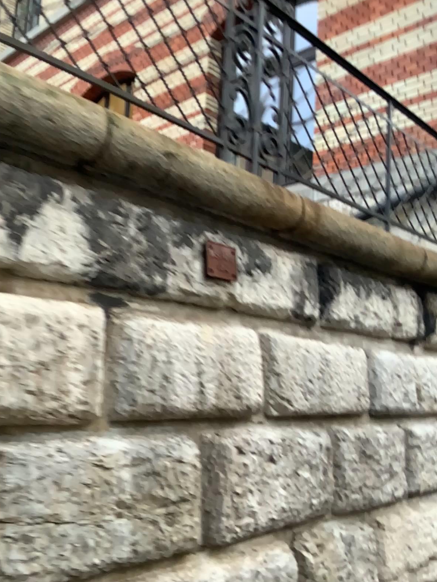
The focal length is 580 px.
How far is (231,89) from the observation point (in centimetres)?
273

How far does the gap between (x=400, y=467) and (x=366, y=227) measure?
1328 mm

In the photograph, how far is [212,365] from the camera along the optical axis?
2.25 m

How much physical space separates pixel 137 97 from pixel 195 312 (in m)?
0.89

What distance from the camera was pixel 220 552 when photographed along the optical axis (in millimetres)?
2259

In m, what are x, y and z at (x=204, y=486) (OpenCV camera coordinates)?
(-0.05, 0.73, 2.21)

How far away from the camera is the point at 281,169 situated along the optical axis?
118 inches

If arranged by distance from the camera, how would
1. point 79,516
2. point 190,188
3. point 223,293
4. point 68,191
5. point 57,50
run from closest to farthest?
point 79,516
point 68,191
point 57,50
point 190,188
point 223,293

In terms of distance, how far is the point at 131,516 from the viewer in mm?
1876

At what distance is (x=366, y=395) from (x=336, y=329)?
0.40 metres

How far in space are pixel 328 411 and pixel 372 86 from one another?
6.78 ft

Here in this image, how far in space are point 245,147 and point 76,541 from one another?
185cm

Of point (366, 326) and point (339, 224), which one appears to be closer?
point (339, 224)

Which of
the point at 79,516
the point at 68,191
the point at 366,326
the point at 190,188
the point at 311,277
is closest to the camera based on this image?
the point at 79,516

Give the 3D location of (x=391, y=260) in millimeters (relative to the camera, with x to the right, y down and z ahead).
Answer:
(971, -173, 3306)

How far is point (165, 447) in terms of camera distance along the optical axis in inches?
79.4

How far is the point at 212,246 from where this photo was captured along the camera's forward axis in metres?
2.41

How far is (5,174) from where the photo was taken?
1.73 m

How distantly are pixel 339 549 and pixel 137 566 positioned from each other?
1.15 meters

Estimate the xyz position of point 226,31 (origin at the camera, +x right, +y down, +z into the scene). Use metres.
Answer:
(0.04, -1.22, 2.72)

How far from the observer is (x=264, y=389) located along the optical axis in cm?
248

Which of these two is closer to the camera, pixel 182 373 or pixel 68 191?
pixel 68 191
